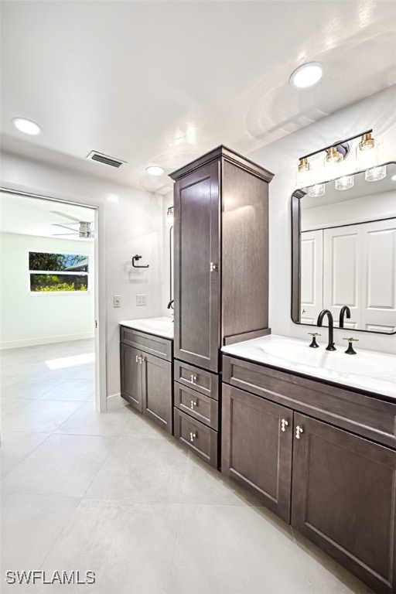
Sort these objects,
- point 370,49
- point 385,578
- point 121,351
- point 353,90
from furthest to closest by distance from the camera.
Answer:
point 121,351 → point 353,90 → point 370,49 → point 385,578

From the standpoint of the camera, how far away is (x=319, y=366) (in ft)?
4.41

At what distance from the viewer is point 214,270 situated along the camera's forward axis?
66.9 inches

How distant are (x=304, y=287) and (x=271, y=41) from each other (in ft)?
4.55

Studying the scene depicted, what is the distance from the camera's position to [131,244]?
9.55 feet

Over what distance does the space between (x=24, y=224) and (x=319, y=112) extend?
5.20m

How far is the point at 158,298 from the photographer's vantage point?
320 centimetres

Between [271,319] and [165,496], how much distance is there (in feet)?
4.68

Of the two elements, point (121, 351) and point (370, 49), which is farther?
point (121, 351)

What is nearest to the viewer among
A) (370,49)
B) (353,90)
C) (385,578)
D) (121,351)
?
(385,578)

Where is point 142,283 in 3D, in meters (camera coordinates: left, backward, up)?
(0.66, -3.03, 0.16)

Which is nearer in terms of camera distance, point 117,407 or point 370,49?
point 370,49

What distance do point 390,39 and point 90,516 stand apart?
2.95 m

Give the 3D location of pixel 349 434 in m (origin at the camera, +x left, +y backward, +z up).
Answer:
(-0.65, -1.10, -0.59)

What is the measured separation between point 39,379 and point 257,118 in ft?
13.7

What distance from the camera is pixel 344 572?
1192 millimetres

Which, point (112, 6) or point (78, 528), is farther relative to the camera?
point (78, 528)

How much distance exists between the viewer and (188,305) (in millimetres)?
1928

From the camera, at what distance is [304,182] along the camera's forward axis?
1.84m

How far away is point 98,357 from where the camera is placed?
2713mm

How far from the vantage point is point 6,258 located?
5.49m

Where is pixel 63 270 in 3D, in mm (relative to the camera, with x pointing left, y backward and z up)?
(3330, -6285, 658)

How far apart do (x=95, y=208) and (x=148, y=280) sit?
0.96m
